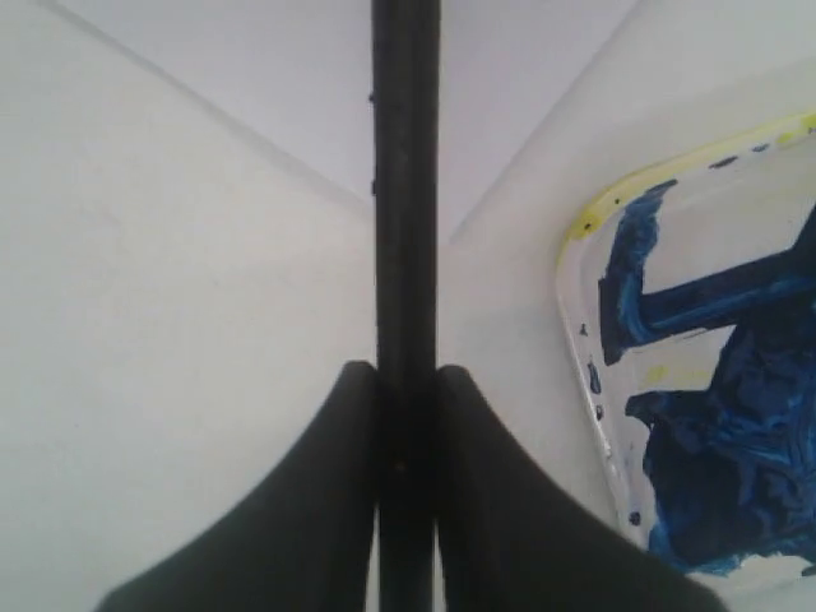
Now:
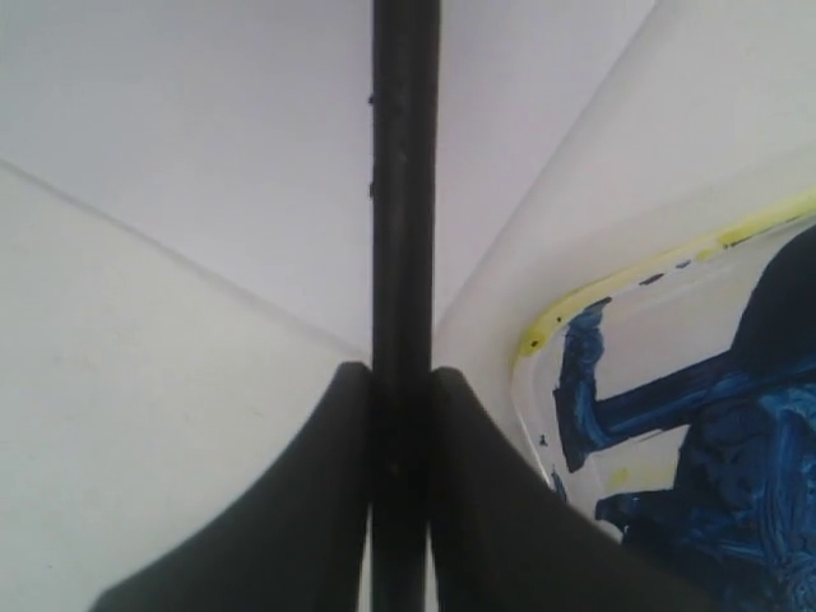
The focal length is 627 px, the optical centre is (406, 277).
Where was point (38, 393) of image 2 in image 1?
[50, 230]
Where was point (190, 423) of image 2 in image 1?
[207, 275]
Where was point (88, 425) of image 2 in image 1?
[102, 268]
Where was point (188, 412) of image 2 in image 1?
[205, 263]
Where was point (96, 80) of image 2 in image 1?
out of view
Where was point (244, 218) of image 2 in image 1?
[272, 54]
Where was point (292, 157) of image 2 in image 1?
out of view
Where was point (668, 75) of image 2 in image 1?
out of view
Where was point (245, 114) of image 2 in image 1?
out of view
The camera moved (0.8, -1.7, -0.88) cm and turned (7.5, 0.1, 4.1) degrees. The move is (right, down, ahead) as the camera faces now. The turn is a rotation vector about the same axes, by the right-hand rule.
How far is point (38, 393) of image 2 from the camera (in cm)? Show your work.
Same point in image 1: (50, 230)
Lens distortion: small
With the camera's turn undone = (50, 230) rotated by (-7.5, -0.1, -4.1) degrees = (49, 338)
Disparity in y = 338 - 393 = -55 px
Pixels from centre = 338 - 277 = 61 px
Depth = (focal length * move down - pixels from centre * move ahead) / disparity = (627 * (-1.7) - 61 * (-0.88)) / (-55) = (-1065.9 - (-53.68)) / (-55) = -1012.22 / (-55) = 18.4 cm
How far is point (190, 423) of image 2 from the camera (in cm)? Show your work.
Same point in image 1: (207, 275)
Lens distortion: small
With the camera's turn undone = (207, 275) rotated by (-7.5, -0.1, -4.1) degrees = (207, 372)
Disparity in y = 372 - 423 = -51 px
Pixels from centre = 372 - 277 = 95 px
Depth = (focal length * move down - pixels from centre * move ahead) / disparity = (627 * (-1.7) - 95 * (-0.88)) / (-51) = (-1065.9 - (-83.6)) / (-51) = -982.3 / (-51) = 19.3 cm
